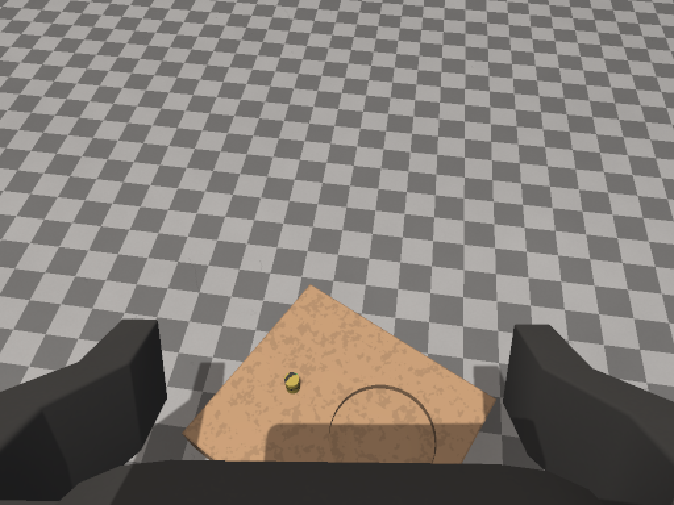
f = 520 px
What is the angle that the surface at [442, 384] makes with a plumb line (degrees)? 90
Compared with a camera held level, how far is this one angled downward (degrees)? 55
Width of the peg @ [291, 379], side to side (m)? 0.005
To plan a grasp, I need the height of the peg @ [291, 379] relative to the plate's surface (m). 0.007
